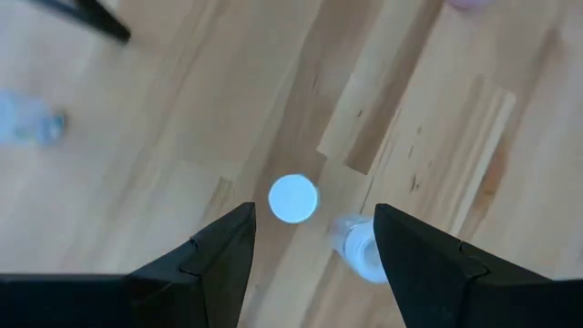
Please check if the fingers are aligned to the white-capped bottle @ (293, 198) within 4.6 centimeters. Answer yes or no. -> Yes.
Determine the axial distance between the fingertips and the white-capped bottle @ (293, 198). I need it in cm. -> 4.9
